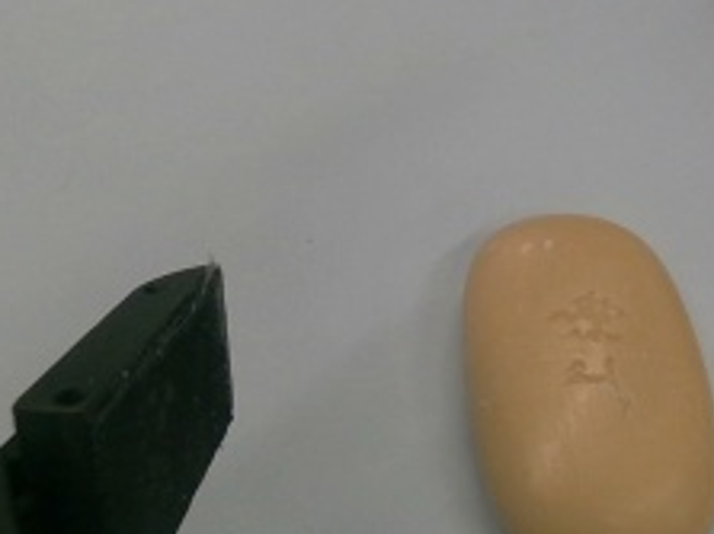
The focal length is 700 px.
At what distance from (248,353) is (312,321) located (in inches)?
0.77

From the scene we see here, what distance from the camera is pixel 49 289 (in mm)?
207

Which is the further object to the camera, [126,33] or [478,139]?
[126,33]

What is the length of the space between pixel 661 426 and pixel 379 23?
0.178 metres

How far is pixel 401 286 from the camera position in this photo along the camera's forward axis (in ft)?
0.657

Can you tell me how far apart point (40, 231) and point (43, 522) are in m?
0.167

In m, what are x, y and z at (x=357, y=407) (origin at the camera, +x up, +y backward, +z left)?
(-0.037, -0.182, 0.000)

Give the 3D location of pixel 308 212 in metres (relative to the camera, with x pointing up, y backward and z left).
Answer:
(0.017, -0.216, 0.014)

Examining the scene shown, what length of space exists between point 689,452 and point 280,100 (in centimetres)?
16.8

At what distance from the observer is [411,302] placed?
0.198 meters

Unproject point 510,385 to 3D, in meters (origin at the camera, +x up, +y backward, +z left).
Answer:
(-0.028, -0.160, -0.036)

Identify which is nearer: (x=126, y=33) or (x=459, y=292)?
(x=459, y=292)

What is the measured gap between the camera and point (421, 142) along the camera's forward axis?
0.228m

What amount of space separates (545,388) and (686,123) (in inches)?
4.89

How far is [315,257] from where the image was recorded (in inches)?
8.16

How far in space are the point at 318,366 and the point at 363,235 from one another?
4.4 centimetres

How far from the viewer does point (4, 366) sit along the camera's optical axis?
194 mm

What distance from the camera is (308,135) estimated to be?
23.2 cm

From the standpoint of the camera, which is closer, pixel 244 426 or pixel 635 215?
pixel 244 426

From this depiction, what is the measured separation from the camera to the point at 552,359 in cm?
16.0

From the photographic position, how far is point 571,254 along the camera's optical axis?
17.8 centimetres

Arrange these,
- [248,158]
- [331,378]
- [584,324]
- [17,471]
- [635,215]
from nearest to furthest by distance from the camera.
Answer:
1. [17,471]
2. [584,324]
3. [331,378]
4. [635,215]
5. [248,158]

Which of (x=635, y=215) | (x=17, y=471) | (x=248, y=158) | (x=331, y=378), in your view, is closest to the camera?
(x=17, y=471)
